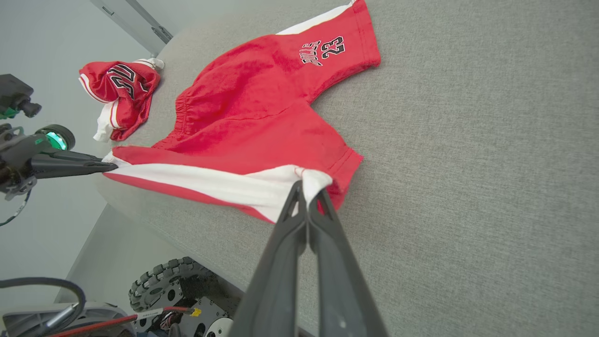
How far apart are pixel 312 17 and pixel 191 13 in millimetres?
888

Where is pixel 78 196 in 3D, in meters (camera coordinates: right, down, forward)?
(-0.886, 0.119, 0.893)

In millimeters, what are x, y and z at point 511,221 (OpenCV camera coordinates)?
(163, 42, 172)

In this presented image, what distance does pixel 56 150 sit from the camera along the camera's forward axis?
272 millimetres

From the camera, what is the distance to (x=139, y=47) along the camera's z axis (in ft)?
3.056

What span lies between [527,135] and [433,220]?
0.106 metres

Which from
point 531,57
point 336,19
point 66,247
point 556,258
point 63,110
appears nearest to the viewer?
point 556,258

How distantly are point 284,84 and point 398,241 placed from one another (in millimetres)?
234

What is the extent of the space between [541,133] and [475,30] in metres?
0.139

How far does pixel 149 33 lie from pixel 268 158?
4.414ft

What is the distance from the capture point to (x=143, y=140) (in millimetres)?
456

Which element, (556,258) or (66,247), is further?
(66,247)

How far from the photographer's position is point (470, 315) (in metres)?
0.164

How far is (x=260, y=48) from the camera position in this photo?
0.343m

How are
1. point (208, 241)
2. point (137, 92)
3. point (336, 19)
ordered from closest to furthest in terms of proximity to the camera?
point (208, 241) → point (336, 19) → point (137, 92)

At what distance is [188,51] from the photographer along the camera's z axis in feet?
1.730

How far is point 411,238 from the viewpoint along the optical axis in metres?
0.198

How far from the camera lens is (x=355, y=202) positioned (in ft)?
0.748

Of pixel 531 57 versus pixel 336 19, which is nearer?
pixel 531 57

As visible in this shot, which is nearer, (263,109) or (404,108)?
(404,108)

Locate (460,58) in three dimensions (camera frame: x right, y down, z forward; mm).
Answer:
(171, -115, 239)

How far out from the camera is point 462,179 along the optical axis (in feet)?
0.643

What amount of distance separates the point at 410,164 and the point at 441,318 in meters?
0.127
